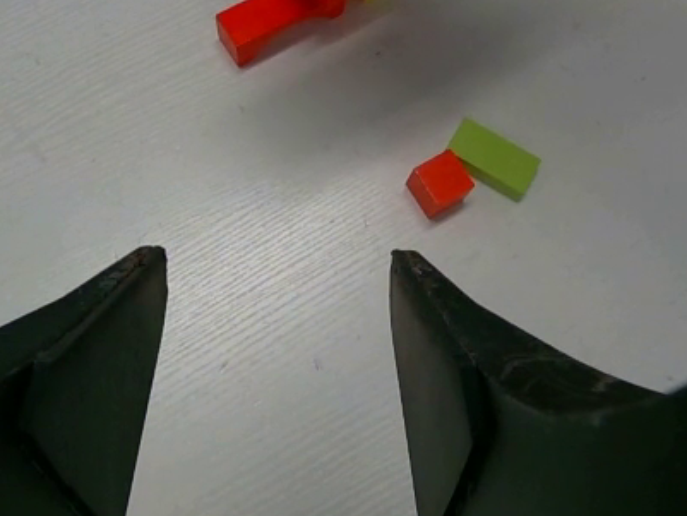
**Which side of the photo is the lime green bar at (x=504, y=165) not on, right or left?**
left

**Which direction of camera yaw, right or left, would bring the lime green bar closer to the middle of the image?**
right

